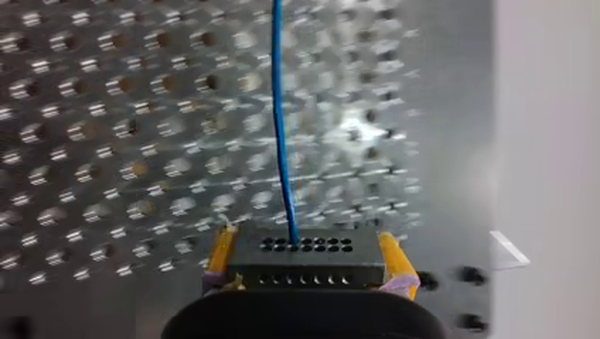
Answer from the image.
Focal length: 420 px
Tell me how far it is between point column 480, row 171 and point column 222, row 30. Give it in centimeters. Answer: I'd say 15.7 centimeters.
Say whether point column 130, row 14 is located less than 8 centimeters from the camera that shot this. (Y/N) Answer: N
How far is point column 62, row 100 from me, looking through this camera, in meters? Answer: It's 0.195 meters away.
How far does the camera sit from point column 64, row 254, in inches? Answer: It's about 8.1 inches away.
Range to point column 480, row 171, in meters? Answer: Depth: 0.240 meters.
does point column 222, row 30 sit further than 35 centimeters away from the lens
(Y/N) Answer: N
